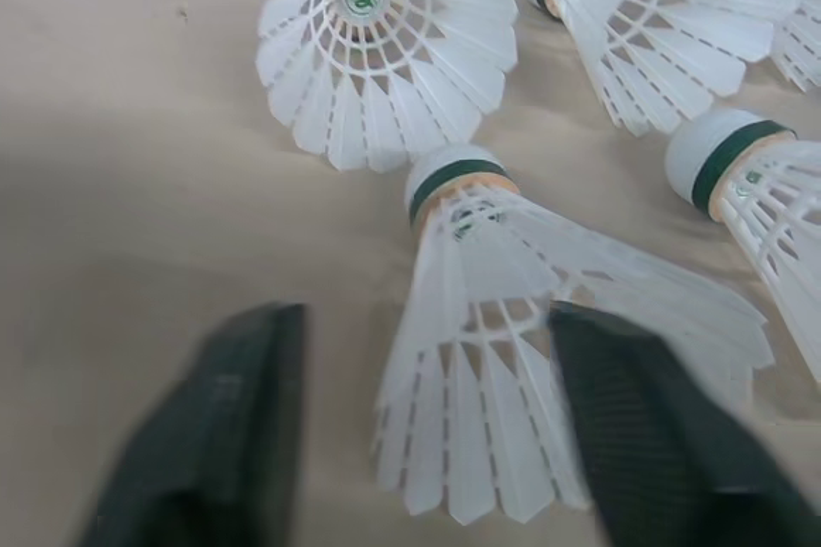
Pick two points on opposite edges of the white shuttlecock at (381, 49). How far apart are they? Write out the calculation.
Physical size ≈ 7.5 cm
Endpoints: (259, 49), (516, 49)
Apparent size = 516 − 259 = 257 px
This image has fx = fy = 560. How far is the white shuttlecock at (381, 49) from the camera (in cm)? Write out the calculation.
Depth = focal length × physical size / apparent size = 560 × 7.5 / 257 = 16.3 cm
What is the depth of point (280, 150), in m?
0.17
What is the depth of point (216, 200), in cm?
15.1
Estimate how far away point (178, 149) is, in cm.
16.1
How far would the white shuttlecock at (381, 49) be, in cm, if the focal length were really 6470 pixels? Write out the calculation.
Depth = focal length × physical size / apparent size = 6470 × 7.5 / 257 = 188.8 cm
